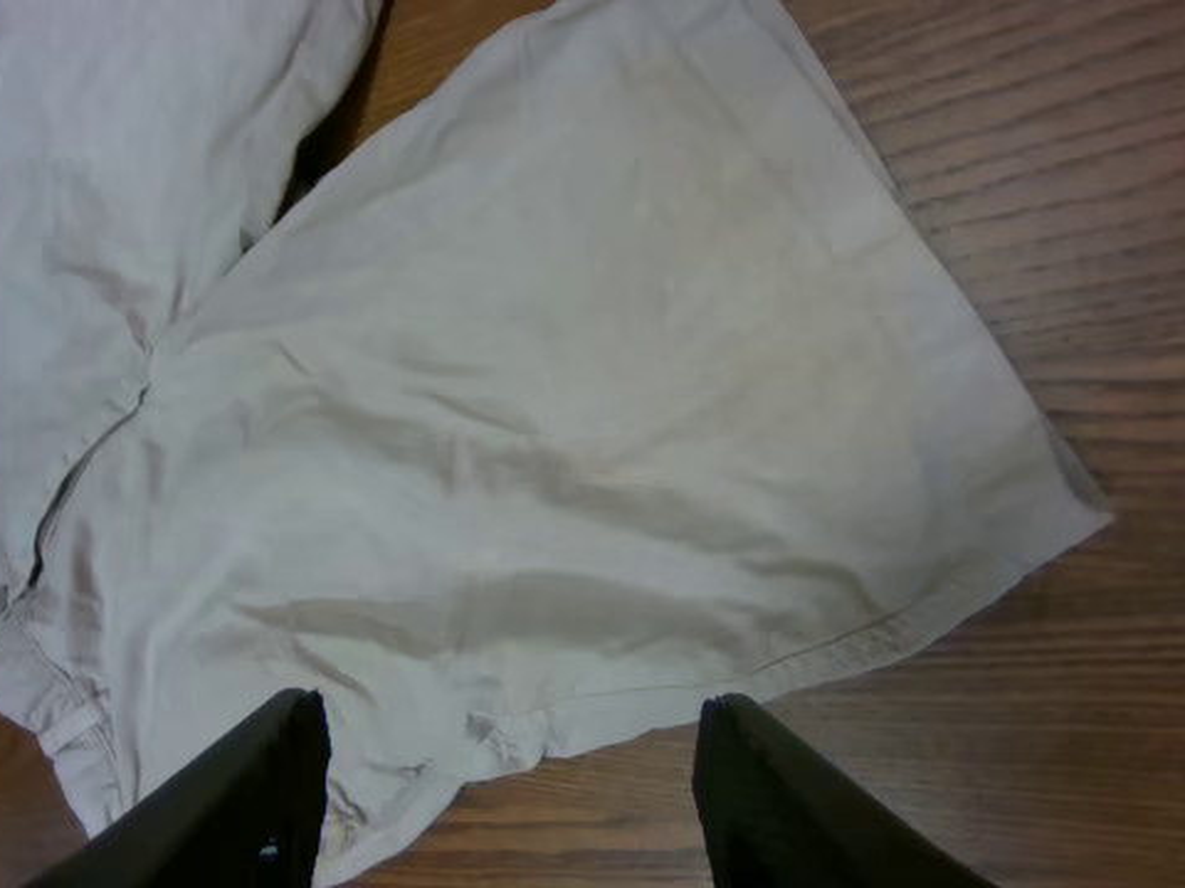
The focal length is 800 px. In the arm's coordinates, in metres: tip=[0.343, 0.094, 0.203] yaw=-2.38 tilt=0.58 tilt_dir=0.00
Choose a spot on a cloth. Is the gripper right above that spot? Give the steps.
Cloth: at (578, 452)
Where the gripper would land: (763, 517)
Offset right in the image: about -0.072 m
Offset up in the image: about 0.022 m
Image right, in the arm's axes = (cos(yaw), sin(yaw)) = (cos(-2.38), sin(-2.38)) = (-0.724, -0.690)
Image up, in the arm's axes = (-sin(yaw), cos(yaw)) = (0.690, -0.724)
Move = offset right * image right + offset up * image up = -0.072 * (-0.724, -0.690) + 0.022 * (0.690, -0.724) = (0.067, 0.034) m
Target = tip + move = (0.343, 0.094) + (0.067, 0.034) = (0.410, 0.128) m
Length of the move = sqrt(0.067^2 + 0.034^2) = 0.075 m
Lined up (within 0.02 m)? 0.075 >= 0.02, so no
